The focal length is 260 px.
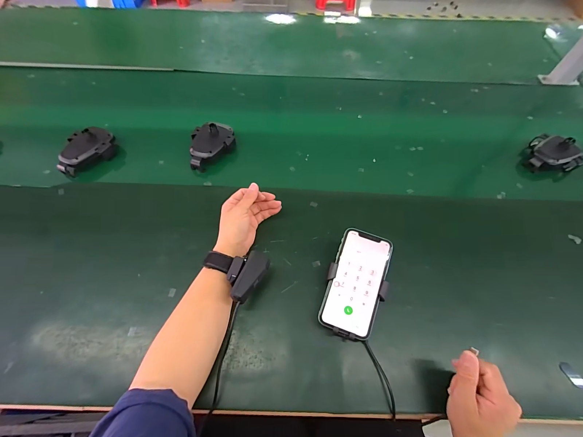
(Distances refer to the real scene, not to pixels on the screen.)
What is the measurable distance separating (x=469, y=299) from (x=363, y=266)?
182mm

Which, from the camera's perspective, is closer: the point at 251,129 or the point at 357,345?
the point at 357,345

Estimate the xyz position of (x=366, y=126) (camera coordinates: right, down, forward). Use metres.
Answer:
(0.173, -0.212, 0.601)

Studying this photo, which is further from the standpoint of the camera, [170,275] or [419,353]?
[170,275]

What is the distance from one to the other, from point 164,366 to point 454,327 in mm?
400

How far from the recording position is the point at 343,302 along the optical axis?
0.37 metres

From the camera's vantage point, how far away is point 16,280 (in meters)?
0.40

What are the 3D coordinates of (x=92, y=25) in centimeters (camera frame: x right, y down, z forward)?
(-69.3, -67.1, 90.1)

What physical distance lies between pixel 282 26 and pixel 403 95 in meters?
0.43

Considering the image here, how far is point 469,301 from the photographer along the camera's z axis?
15.99 inches

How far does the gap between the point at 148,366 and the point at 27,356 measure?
199 millimetres

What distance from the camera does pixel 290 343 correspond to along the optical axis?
375 mm

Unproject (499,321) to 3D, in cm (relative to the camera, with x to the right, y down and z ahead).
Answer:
(31.2, 15.4, 38.9)

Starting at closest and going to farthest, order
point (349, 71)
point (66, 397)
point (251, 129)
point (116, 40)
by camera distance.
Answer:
point (66, 397)
point (251, 129)
point (349, 71)
point (116, 40)

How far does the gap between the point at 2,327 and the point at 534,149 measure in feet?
3.17

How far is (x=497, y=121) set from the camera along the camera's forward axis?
0.61 m

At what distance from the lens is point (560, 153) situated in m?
0.52

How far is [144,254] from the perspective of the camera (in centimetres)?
43.2

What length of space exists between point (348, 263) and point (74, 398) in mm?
401

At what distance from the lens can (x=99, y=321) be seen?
15.01 inches

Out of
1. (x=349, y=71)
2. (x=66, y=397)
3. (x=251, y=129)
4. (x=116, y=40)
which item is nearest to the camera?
(x=66, y=397)

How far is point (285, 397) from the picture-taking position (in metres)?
0.34

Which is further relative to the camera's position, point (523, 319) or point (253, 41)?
point (253, 41)
